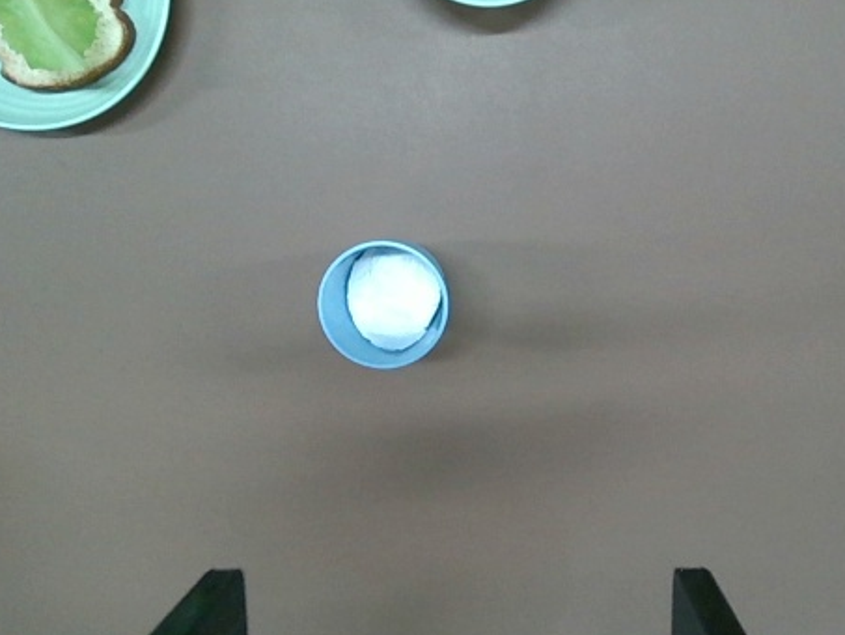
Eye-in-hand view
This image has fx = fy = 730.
The grey-blue cup — depth (cm)?

51.5cm

Move the jaws to point at the grey-blue cup: how far each way (cm)?

left by 11.1cm, then up by 2.1cm

